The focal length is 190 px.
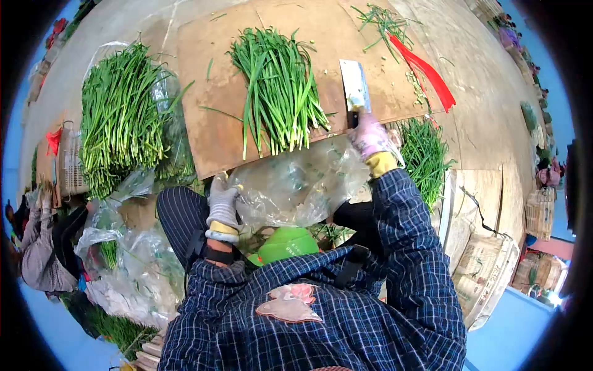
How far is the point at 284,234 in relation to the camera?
591 millimetres

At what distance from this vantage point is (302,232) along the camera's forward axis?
605 millimetres

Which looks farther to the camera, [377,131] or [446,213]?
[446,213]

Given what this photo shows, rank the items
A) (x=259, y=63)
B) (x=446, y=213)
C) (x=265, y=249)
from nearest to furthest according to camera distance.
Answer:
(x=259, y=63) → (x=265, y=249) → (x=446, y=213)

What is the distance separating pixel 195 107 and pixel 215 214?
1.015 ft

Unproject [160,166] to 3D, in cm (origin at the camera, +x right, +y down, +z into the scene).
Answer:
(-45.2, -7.2, 53.9)

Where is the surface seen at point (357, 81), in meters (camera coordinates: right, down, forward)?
(0.189, -0.301, 0.451)

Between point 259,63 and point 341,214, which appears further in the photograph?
point 341,214

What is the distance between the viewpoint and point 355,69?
45.2 cm

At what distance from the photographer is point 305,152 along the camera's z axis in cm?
70.0

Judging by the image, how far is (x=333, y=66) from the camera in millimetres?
448

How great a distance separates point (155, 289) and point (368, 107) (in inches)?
51.78

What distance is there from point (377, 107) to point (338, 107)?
0.394 feet

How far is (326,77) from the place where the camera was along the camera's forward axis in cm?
45.0

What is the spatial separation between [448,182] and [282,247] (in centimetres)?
108.7

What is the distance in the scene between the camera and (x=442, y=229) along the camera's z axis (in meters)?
0.900

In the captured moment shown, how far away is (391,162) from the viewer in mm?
352

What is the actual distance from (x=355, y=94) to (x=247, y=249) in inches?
29.47

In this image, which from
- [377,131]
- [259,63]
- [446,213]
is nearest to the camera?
[377,131]

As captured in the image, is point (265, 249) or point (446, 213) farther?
point (446, 213)

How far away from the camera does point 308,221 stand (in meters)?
0.516

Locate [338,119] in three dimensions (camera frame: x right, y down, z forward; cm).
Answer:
(12.1, -17.6, 45.7)

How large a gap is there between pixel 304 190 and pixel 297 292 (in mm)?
443
